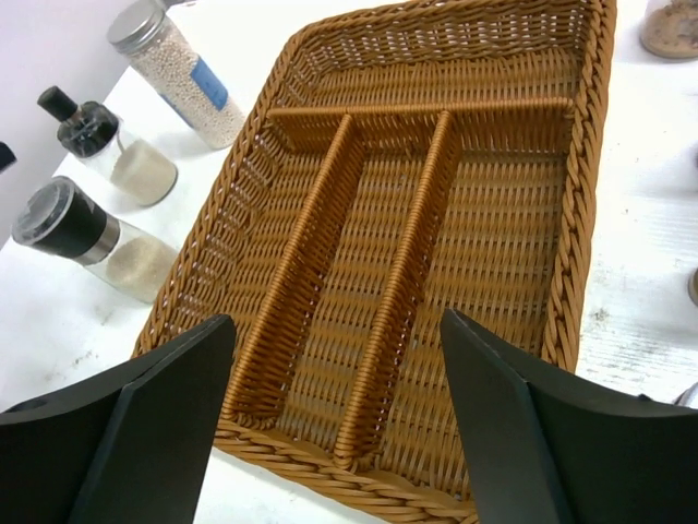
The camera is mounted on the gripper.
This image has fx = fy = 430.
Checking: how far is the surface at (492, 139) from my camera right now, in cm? Approximately 32.9 cm
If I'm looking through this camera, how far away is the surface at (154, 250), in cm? Approximately 40.2 cm
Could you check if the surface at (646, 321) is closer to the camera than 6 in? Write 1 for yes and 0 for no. 0
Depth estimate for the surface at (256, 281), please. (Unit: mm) Approximately 382 mm
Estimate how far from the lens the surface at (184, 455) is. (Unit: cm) Approximately 10.4 cm
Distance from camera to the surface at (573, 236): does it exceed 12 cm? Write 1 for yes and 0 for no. 1
